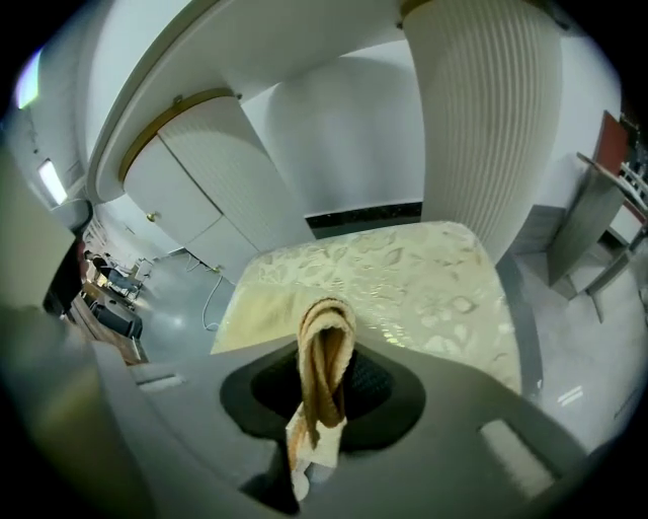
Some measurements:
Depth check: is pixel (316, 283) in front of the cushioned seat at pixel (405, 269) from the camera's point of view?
no
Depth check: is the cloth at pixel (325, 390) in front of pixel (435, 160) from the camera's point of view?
yes
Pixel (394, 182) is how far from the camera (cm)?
Roughly 61.7 cm.
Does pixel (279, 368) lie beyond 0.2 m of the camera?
no
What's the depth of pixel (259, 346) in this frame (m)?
Its depth is about 0.080 m.
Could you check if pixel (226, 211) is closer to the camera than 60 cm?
yes
